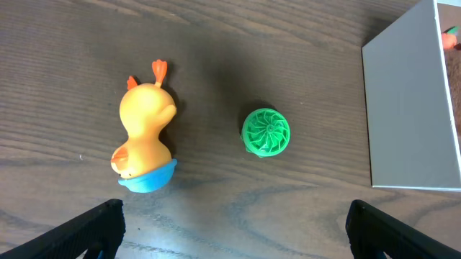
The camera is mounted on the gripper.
(1) which direction does the green ball need to be dragged to reach the yellow duck, right or left?
[1] left
[2] right
Solution: 1
(2) Moving forward 7 cm, would the gripper's fingertips stop short of the yellow duck?
[1] Yes
[2] No
Solution: 1
